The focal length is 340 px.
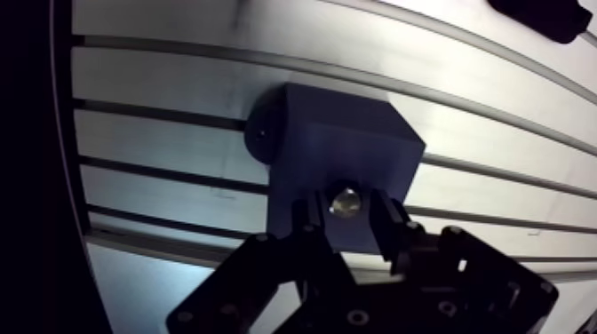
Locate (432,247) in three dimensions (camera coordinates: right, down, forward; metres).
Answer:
(0.054, 0.028, 0.115)

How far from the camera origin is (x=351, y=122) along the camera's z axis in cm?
17.2

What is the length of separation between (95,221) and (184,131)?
0.137m

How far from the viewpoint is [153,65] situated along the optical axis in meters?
0.214

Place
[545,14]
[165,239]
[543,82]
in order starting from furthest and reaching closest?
1. [165,239]
2. [543,82]
3. [545,14]

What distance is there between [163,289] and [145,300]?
0.035 meters

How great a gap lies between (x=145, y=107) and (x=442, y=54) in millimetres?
219

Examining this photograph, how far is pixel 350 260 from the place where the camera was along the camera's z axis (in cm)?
30.8

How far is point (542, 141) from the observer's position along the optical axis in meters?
0.245

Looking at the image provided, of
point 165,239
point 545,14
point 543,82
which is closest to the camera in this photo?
point 545,14

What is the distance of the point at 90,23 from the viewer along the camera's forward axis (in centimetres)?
19.5

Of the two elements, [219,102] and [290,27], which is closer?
[290,27]

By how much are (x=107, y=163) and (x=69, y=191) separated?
4.5 cm

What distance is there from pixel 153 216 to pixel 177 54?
141mm

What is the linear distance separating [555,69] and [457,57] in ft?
0.344

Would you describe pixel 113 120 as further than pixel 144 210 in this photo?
No

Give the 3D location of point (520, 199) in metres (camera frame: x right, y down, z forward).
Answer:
(0.231, 0.029, 0.277)

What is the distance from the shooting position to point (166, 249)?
290 mm

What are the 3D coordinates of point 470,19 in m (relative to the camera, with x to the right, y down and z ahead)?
(0.131, -0.107, 0.198)

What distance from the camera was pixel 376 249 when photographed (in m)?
0.195

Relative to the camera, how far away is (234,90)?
0.226 meters

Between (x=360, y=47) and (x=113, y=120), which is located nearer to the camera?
(x=360, y=47)

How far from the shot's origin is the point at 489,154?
9.92 inches
